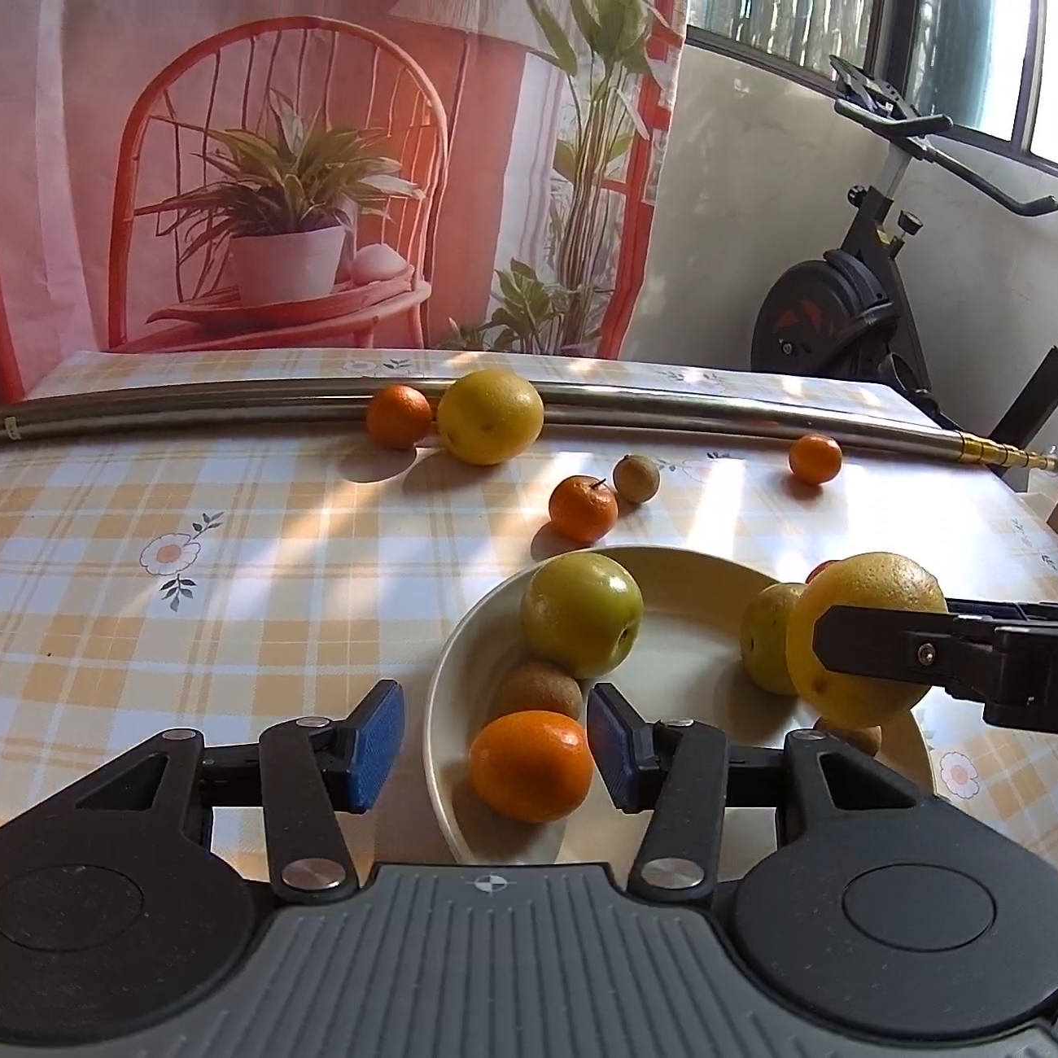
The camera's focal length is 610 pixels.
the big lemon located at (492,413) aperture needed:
2.3 inches
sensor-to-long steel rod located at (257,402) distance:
13.8 inches
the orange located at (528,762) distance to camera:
6.7 inches
